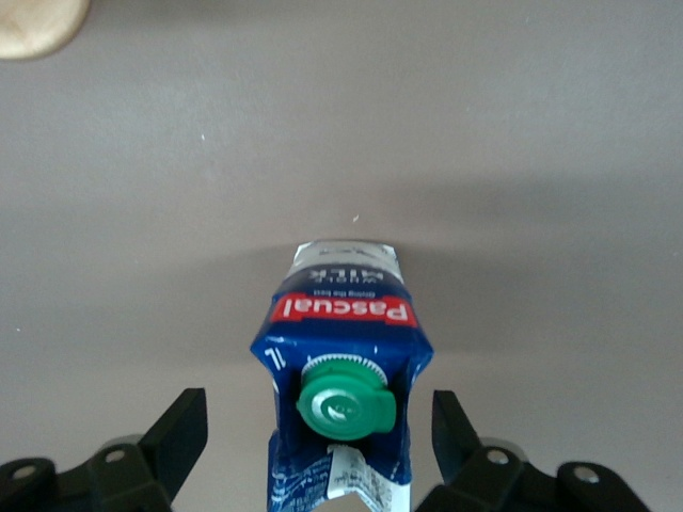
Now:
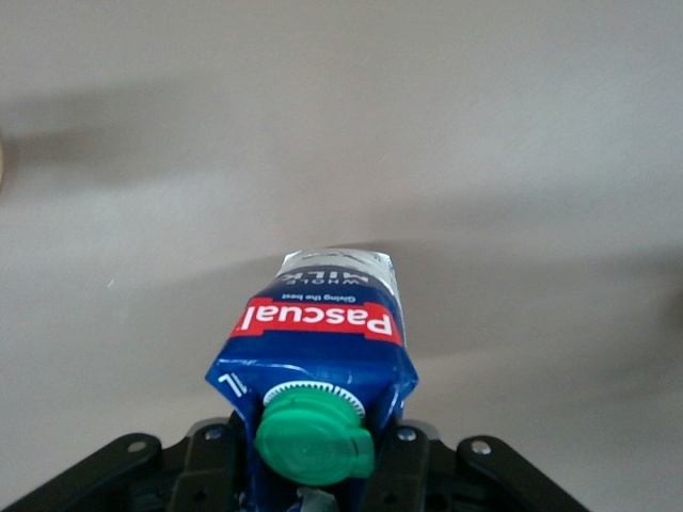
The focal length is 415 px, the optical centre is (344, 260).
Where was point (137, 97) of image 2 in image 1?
out of view
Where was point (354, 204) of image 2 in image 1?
[487, 73]
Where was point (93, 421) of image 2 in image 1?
[172, 290]
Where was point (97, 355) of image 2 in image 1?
[182, 218]
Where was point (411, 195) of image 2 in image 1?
[552, 69]
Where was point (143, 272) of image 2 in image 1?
[241, 128]
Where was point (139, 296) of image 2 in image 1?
[233, 155]
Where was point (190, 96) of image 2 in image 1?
out of view
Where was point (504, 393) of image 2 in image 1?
[611, 306]
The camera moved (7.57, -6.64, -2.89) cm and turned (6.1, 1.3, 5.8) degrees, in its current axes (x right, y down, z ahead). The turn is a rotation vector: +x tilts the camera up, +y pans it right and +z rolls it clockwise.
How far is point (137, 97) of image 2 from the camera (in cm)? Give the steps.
Same point in image 1: out of view, so can't triangulate
Depth ≈ 32.5 cm
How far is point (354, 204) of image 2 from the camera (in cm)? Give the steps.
Same point in image 1: (487, 73)
Lens distortion: small
Without the rotation = (487, 73) rotated by (-6.1, -1.3, -5.8) degrees = (454, 113)
Shift in x = 454 − 354 = 100 px
Pixels from centre = 454 − 344 = 110 px
Depth = (focal length × move right − pixels from centre × move ahead) ÷ shift = (415 × 7.57 − 110 × (-2.89)) ÷ 100 = (3141.55 − (-317.9)) ÷ 100 = 3459.45 ÷ 100 = 34.6 cm
